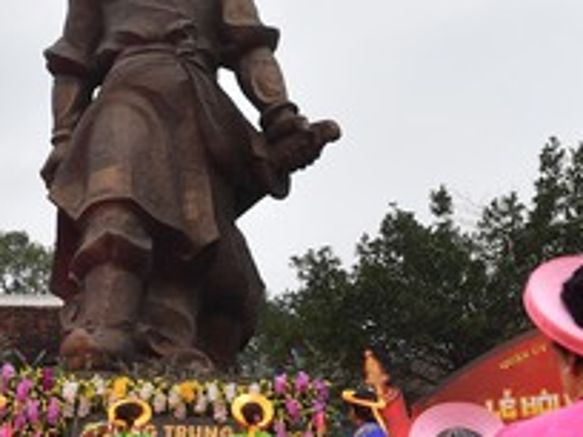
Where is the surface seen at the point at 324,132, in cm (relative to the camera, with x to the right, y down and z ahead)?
(26, -71, 1244)

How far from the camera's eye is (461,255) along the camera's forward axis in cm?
2931

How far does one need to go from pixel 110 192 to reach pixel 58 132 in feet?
3.97

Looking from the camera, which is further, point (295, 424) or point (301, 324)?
point (301, 324)

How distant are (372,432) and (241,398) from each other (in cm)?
121

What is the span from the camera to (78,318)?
40.5ft

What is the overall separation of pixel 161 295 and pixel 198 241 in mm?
715

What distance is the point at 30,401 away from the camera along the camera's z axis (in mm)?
11423

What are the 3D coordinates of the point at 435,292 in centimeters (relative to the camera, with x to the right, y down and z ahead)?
(266, 140, 2832)

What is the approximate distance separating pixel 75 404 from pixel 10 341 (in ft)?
38.2

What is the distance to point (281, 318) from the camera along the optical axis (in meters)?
32.3

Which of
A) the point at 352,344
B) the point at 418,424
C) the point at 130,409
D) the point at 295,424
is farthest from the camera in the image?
the point at 352,344

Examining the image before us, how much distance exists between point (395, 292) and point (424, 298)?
1.75 feet

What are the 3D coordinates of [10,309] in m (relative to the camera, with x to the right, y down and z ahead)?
(-4.54, 1.48, 23.67)

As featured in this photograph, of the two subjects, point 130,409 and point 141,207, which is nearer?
point 130,409

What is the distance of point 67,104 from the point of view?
13286mm

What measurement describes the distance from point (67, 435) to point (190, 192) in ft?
8.18

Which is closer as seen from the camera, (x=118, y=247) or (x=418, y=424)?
(x=418, y=424)

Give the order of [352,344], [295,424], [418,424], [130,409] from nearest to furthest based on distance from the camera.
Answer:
[418,424] < [130,409] < [295,424] < [352,344]

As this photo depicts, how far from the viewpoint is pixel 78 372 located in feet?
38.9

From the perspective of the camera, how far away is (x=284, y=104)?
1288 cm

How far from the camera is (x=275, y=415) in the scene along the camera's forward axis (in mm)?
11782

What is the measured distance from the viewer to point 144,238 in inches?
484
